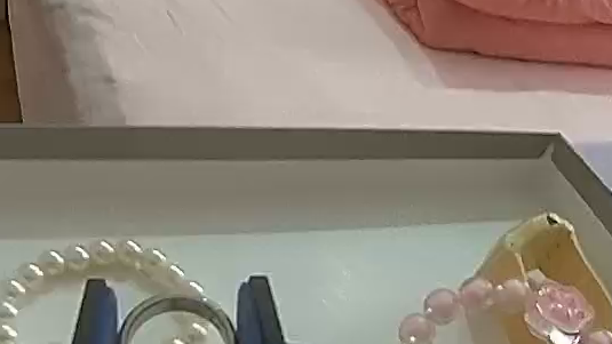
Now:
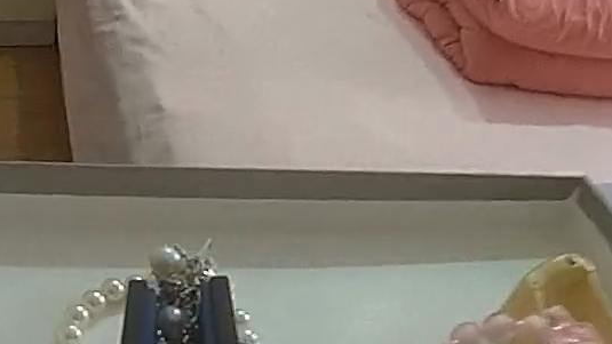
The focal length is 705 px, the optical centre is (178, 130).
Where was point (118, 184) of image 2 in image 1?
[56, 147]
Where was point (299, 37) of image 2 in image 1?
[252, 5]
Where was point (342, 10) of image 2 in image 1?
out of view
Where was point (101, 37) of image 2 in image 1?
[50, 8]
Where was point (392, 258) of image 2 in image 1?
[357, 222]
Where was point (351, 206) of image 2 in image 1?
[311, 166]
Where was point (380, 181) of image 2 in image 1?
[341, 138]
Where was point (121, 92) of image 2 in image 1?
[72, 63]
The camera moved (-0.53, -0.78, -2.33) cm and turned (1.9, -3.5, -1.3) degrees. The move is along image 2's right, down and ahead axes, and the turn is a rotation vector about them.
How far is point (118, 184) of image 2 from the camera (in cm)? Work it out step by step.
In image 1: (56, 147)
Lens distortion: small
Corrected for the turn = (56, 147) rotated by (-1.9, 3.5, 1.3) degrees = (99, 168)
Parallax in x = 99 - 118 = -19 px
Pixels from centre = 99 - 178 = -79 px
Depth = (focal length * move right - pixels from centre * move ahead) / parallax = (705 * (-0.53) - (-79) * (-2.33)) / (-19) = (-373.65 - 184.07) / (-19) = -557.72 / (-19) = 29.4 cm
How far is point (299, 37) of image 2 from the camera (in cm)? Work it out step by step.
In image 1: (252, 5)
Lens distortion: small
Corrected for the turn = (252, 5) rotated by (-1.9, 3.5, 1.3) degrees = (298, 30)
Parallax in y = 30 - 37 = -7 px, too small to triangulate
Estimated depth ~ 117.4 cm
